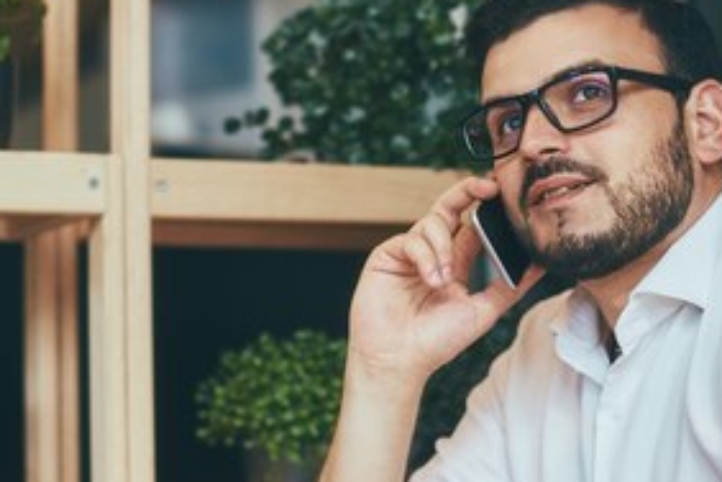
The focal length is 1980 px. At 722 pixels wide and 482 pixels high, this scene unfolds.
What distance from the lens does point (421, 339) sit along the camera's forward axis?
1.91 m

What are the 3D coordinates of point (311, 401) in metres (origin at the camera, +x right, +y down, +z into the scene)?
(-0.06, 0.18, 2.27)

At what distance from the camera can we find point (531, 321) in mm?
2069

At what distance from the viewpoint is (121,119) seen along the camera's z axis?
217 cm

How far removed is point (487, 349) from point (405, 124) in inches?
11.2

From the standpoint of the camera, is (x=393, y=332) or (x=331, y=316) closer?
(x=393, y=332)

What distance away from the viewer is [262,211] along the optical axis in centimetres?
221

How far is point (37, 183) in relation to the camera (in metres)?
2.11

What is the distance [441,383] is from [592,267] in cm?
52

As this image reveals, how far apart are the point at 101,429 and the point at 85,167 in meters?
0.28

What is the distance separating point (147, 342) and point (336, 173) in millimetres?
295

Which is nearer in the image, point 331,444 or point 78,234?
point 331,444

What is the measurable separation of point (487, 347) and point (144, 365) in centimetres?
45

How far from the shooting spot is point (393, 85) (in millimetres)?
2372

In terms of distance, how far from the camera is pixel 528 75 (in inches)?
74.2

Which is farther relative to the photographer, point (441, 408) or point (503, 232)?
point (441, 408)

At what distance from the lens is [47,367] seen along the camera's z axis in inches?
92.9

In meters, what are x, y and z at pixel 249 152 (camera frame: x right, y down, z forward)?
(-0.17, -0.14, 3.09)

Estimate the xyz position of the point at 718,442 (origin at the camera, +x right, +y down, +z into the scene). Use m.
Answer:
(0.31, 0.18, 1.71)

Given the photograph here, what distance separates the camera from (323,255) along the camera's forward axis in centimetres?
272

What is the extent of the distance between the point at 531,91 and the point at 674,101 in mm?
147
